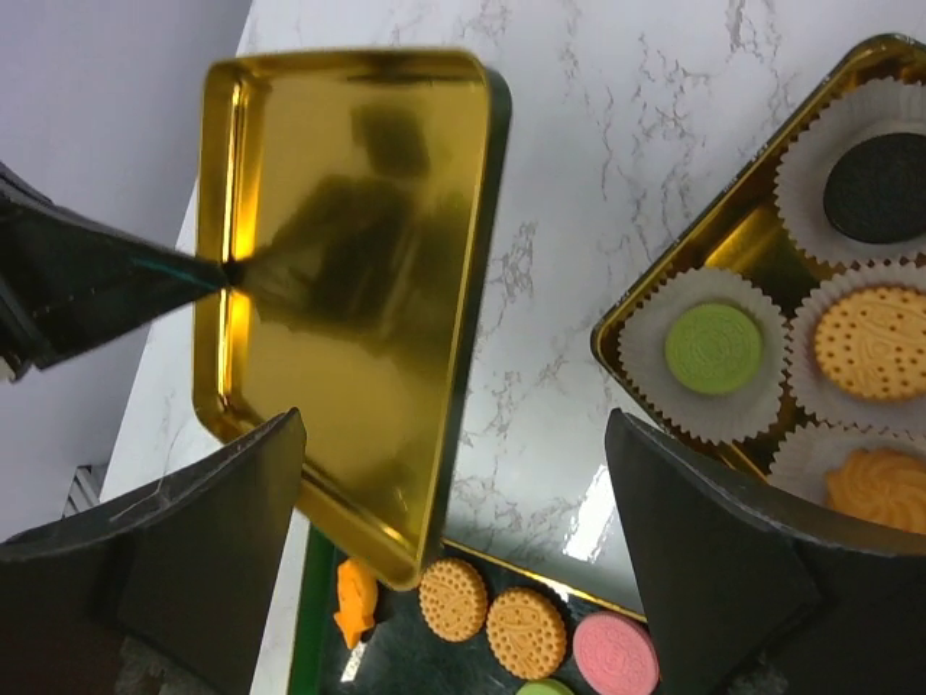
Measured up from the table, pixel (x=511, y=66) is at zero inches.
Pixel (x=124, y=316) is eight inches above the table.
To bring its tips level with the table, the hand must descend seven inches.
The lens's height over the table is twelve inches.
